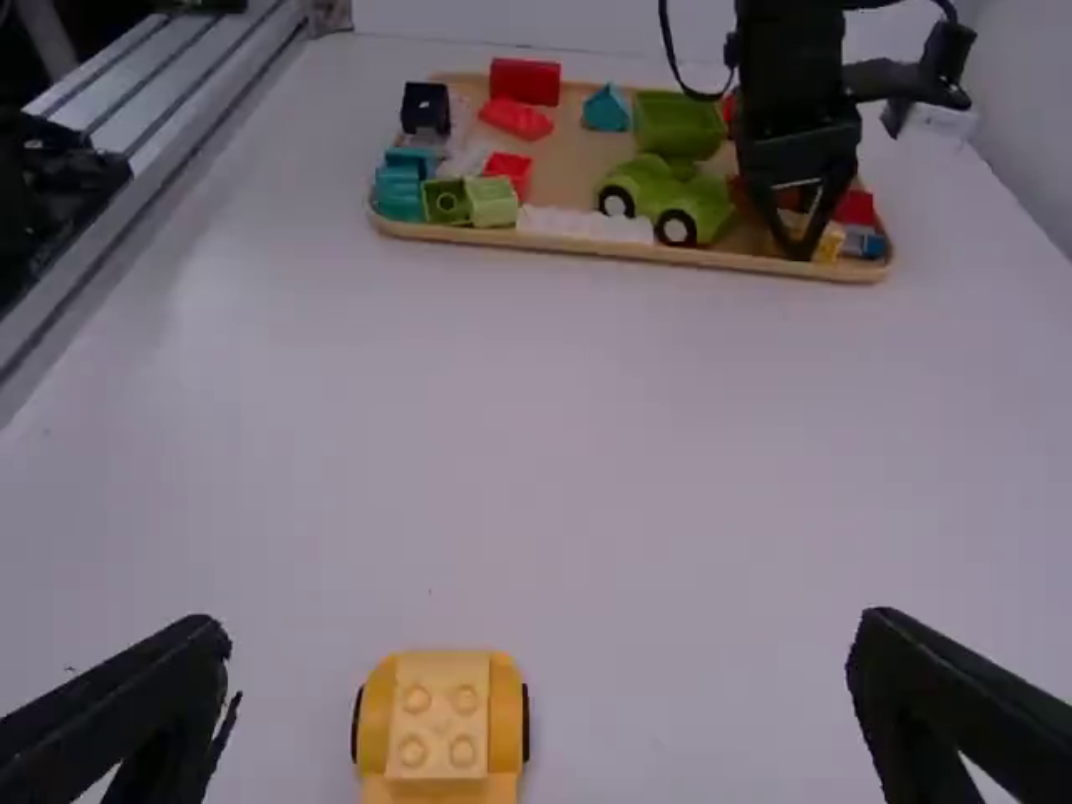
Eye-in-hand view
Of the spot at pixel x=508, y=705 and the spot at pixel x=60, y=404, the spot at pixel x=508, y=705 is higher.
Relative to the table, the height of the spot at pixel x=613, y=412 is 0mm.
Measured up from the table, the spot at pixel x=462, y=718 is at 38mm.
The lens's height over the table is 264mm.
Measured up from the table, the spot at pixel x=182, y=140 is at 30mm.
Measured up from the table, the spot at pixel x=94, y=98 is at 32mm.
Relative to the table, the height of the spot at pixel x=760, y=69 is 129mm.
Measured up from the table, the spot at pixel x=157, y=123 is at 32mm.
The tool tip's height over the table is 171mm.
